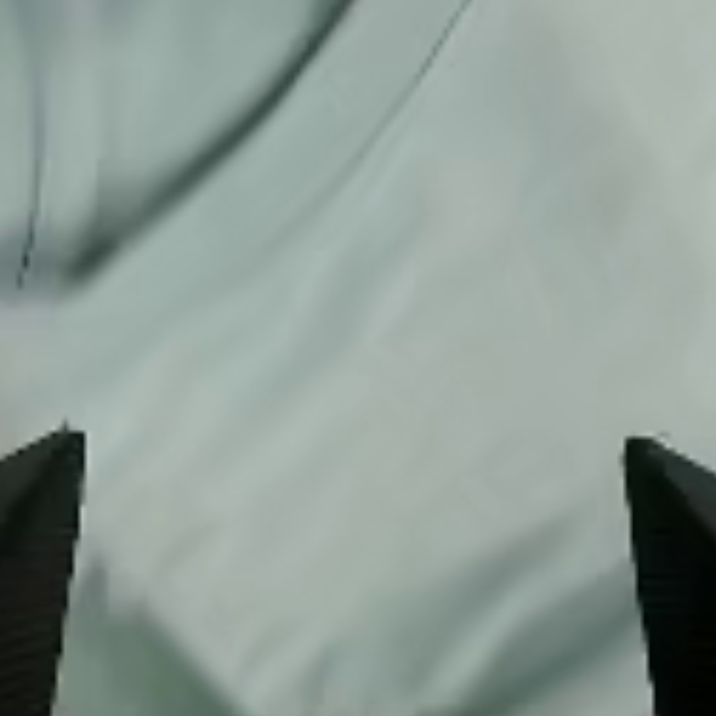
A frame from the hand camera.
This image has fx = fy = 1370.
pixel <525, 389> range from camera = 0.310 m
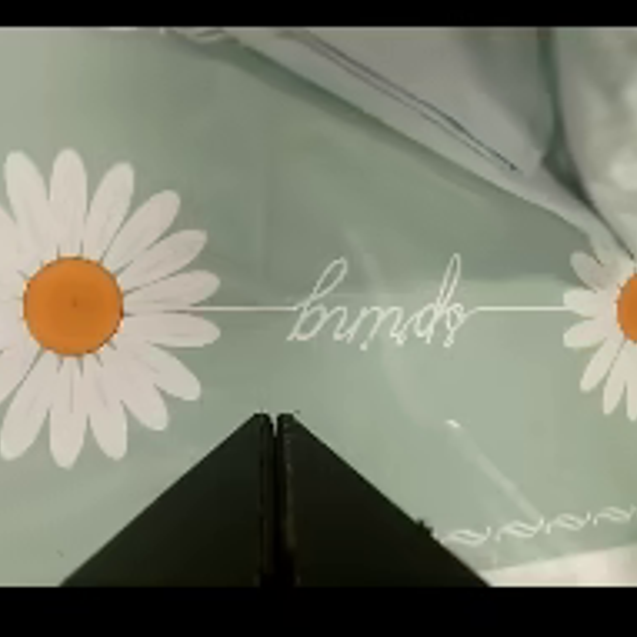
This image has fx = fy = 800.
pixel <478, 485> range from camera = 0.405 m
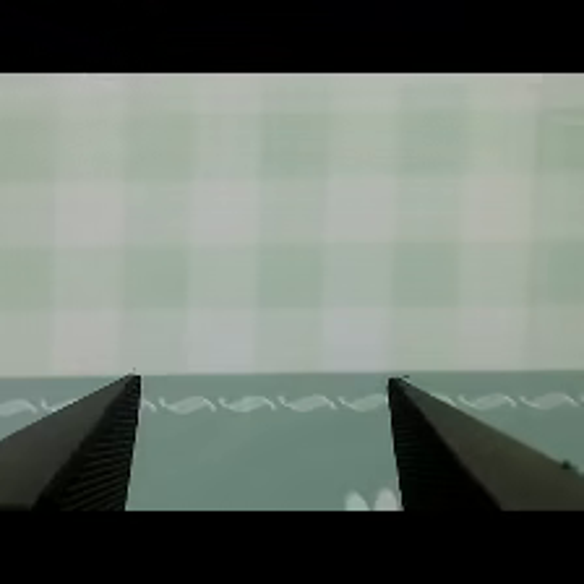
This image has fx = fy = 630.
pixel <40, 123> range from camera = 0.367 m
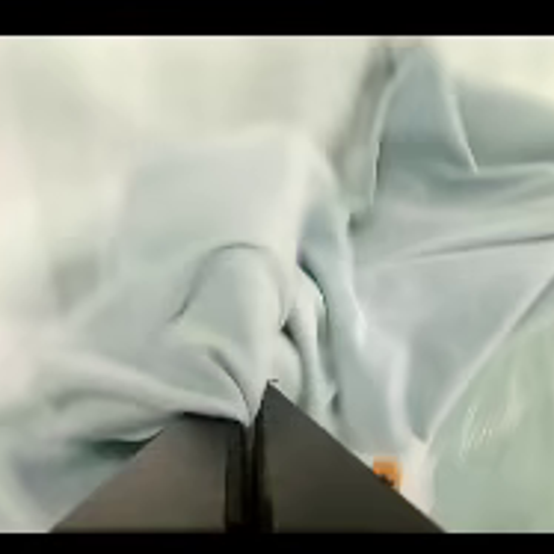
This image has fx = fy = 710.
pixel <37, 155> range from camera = 0.362 m
